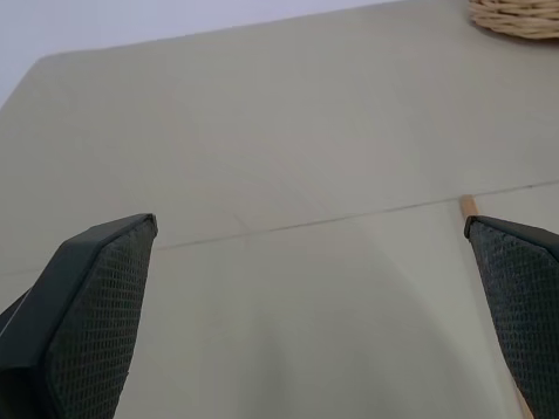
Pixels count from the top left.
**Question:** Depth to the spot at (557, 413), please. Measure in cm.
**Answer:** The camera is 7.3 centimeters from the spot at (557, 413).

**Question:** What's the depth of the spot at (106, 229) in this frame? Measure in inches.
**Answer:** It's about 3.4 inches away.

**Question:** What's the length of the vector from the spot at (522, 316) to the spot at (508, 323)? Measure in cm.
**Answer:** They're about 0.6 centimeters apart.

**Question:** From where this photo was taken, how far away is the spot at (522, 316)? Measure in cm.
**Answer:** About 8.3 centimeters.

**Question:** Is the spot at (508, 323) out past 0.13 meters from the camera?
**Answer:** No

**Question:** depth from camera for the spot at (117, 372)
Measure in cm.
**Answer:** It's roughly 7.8 centimeters from the lens.

